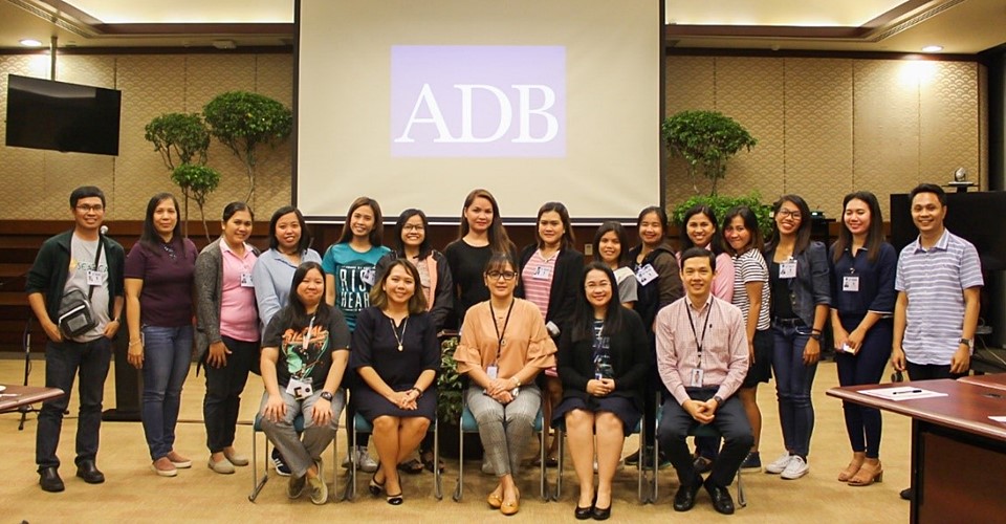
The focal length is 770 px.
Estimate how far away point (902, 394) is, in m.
2.82
